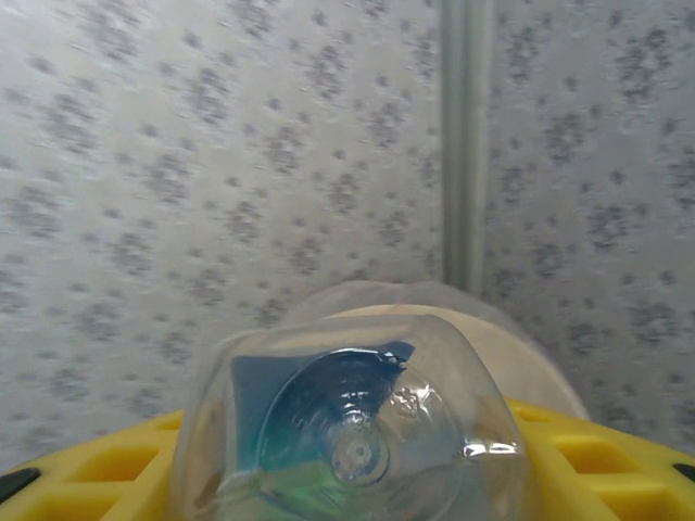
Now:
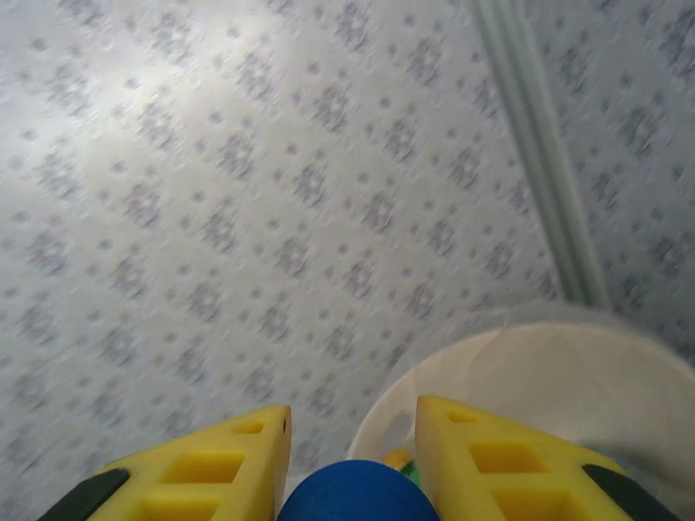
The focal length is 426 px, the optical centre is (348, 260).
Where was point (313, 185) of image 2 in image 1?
[212, 94]
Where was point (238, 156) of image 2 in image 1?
[114, 25]
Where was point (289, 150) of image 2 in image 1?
[189, 40]
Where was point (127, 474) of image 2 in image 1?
on the gripper
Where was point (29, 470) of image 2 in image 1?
out of view
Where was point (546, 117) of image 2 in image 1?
[479, 94]
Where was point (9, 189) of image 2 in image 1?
out of view
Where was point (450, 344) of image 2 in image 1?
[336, 311]
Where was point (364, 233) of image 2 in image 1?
[262, 168]
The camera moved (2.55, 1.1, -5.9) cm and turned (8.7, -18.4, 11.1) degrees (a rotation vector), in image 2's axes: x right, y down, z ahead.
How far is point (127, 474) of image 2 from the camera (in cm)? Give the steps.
In image 1: it moves with the camera, so can't triangulate
Depth ≈ 6.3 cm
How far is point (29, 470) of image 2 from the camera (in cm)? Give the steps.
In image 1: out of view, so can't triangulate
Depth ≈ 52.1 cm
